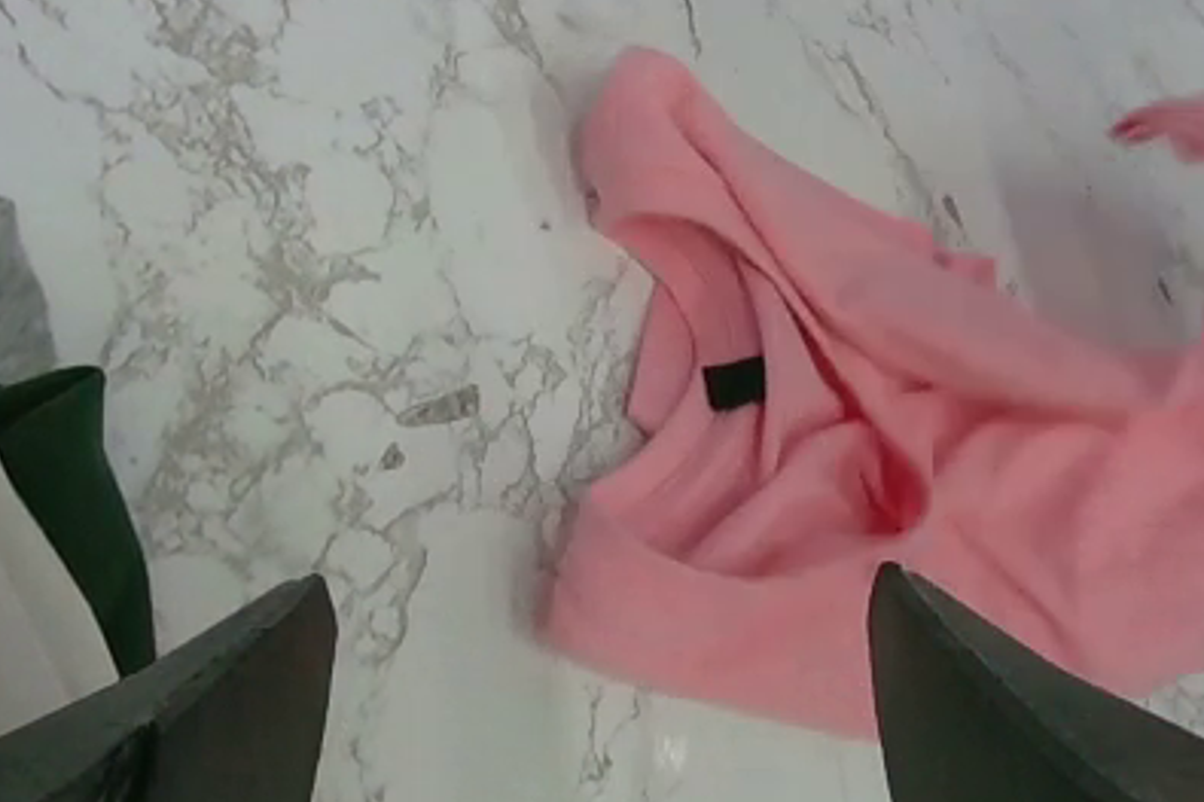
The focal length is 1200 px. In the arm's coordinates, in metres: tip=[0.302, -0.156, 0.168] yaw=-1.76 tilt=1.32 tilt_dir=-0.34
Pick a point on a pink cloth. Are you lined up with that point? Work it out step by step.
Pink cloth: pixel (1156, 516)
Spot straight below the gripper: (265, 768)
Gap right in the picture ≈ 0.264 m
Gap up in the picture ≈ 0.092 m
Picture right, in the arm's axes = (cos(yaw), sin(yaw)) = (cos(-1.76), sin(-1.76)) = (-0.188, -0.982)
Picture up, in the arm's axes = (-sin(yaw), cos(yaw)) = (0.982, -0.188)
Move = gap right × picture right + gap up × picture up = 0.264 × (-0.188, -0.982) + 0.092 × (0.982, -0.188) = (0.041, -0.277) m
Goal = tip + move = (0.302, -0.156) + (0.041, -0.277) = (0.343, -0.433) m
Distance to move = √(0.041² + (-0.277)²) = 0.280 m
Lined up (within 0.02 m)? 0.280 ≥ 0.02, so no
